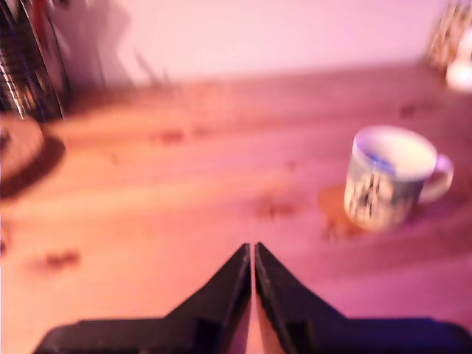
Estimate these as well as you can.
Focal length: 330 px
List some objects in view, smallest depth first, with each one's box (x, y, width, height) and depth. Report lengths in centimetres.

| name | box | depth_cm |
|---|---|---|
| round wooden board | [0, 113, 44, 70] | 51.4 |
| dark metal container | [0, 0, 71, 122] | 53.9 |

